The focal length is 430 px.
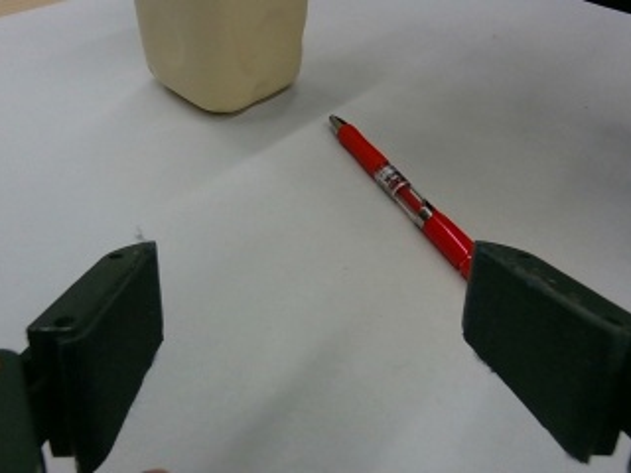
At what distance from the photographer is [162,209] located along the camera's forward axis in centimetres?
21.1

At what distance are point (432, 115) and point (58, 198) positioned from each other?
23.5cm

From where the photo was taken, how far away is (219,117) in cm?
26.8

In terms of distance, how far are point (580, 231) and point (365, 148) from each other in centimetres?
12.0

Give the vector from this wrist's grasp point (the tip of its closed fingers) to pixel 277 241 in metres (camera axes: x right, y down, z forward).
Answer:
(-0.019, -0.005, 0.091)

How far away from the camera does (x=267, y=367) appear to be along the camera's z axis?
16.3 cm

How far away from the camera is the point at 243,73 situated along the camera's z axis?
9.58 inches

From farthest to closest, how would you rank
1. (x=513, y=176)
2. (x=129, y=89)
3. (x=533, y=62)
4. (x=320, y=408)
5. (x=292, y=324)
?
(x=533, y=62) → (x=129, y=89) → (x=513, y=176) → (x=292, y=324) → (x=320, y=408)

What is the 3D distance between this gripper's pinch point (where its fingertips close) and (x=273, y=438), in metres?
0.072

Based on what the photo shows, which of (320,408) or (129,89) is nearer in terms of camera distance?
(320,408)

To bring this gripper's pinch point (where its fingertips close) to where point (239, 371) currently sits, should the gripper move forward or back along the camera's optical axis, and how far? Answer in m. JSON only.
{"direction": "forward", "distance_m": 0.047}

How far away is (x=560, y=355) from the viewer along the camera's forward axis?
0.076m

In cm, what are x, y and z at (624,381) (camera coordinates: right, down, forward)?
(4.8, 2.2, 7.0)

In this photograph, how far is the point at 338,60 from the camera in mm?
336

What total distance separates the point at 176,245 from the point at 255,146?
8.5 cm

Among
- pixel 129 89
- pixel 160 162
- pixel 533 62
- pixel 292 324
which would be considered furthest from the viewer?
pixel 533 62

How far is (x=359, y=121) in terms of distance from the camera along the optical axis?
0.282m

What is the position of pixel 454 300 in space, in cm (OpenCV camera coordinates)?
(6.1, 2.8, 19.4)

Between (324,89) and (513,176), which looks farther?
(324,89)

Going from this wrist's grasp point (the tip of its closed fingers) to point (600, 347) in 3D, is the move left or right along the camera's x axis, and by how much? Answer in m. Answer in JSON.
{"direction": "right", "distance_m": 0.044}

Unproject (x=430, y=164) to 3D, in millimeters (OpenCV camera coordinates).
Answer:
(67, -42, 258)

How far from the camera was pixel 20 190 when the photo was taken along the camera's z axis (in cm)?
20.9

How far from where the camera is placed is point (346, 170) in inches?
9.71

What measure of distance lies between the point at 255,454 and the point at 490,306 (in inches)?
3.76

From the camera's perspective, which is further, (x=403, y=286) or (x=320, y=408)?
(x=403, y=286)

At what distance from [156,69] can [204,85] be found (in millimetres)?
44

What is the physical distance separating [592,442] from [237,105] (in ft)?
0.769
